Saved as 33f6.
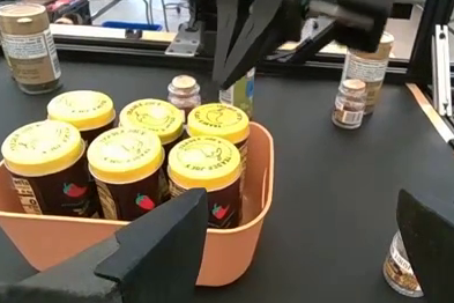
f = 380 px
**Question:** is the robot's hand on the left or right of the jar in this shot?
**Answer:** right

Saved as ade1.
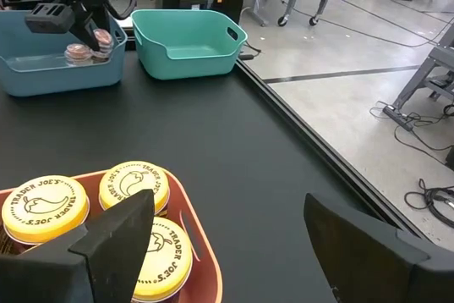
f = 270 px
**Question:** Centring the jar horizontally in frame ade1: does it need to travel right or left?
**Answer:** right

